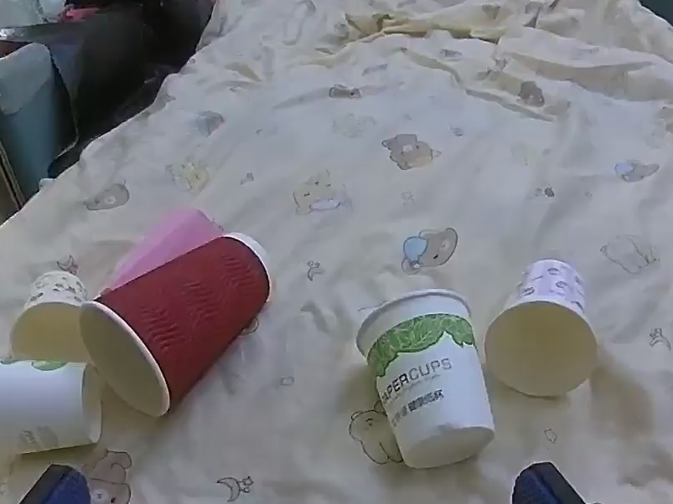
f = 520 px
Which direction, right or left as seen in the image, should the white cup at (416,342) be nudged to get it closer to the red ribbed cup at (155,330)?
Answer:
left
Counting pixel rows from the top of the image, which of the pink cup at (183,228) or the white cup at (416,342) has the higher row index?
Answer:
the white cup
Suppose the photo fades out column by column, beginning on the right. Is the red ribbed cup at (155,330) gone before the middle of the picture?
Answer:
no
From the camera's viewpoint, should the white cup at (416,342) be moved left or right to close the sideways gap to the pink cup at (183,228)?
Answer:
left
